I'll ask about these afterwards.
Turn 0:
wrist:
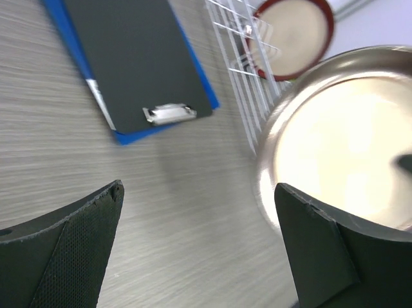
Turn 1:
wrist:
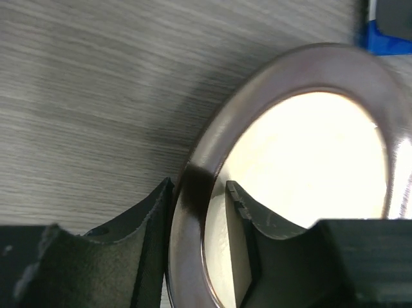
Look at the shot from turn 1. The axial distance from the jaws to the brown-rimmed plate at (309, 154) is 27 millimeters.
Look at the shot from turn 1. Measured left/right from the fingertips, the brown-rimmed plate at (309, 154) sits 73 millimeters to the right.
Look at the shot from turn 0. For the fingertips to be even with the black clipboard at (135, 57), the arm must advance 281 millimeters.
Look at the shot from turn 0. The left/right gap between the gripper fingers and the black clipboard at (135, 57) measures 103 millimeters to the left.
